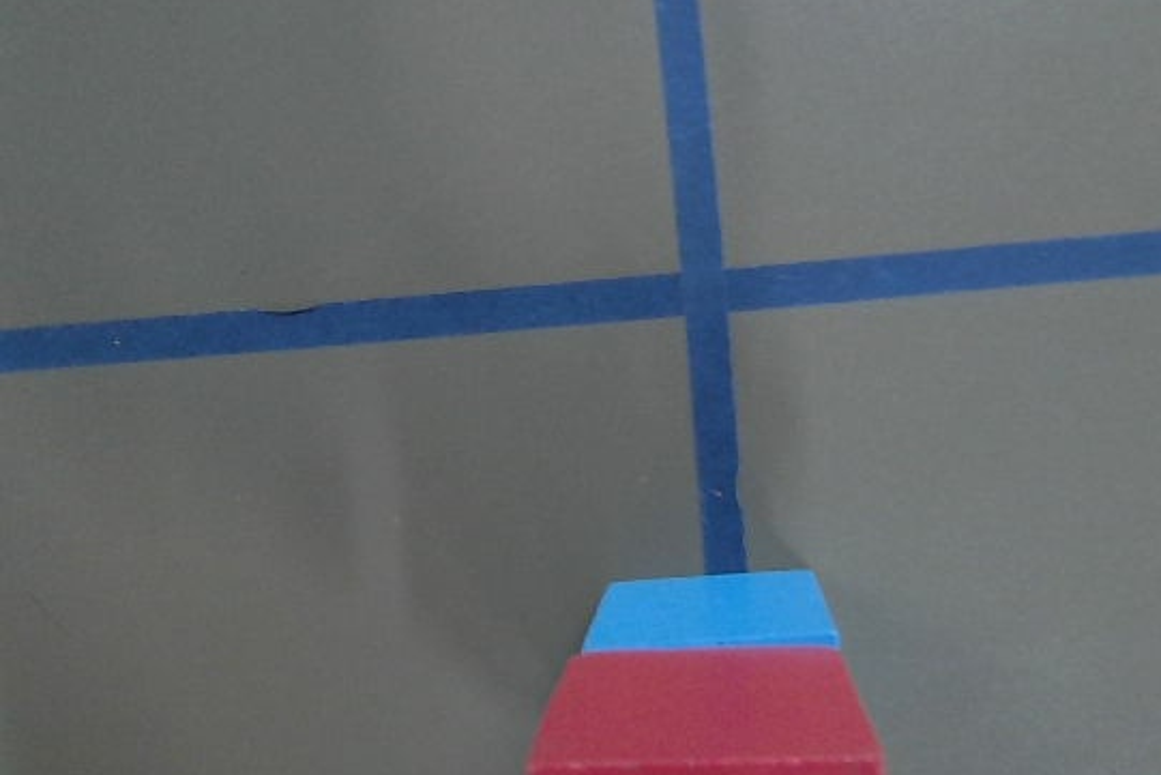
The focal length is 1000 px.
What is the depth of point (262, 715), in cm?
23.8
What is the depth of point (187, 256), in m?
0.232
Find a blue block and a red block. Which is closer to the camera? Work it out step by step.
Blue block: at (659, 612), depth ≈ 20.5 cm
Red block: at (683, 765), depth ≈ 13.8 cm
Comparison: 13.8 < 20.5
Closer to the camera: red block
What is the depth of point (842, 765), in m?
0.137
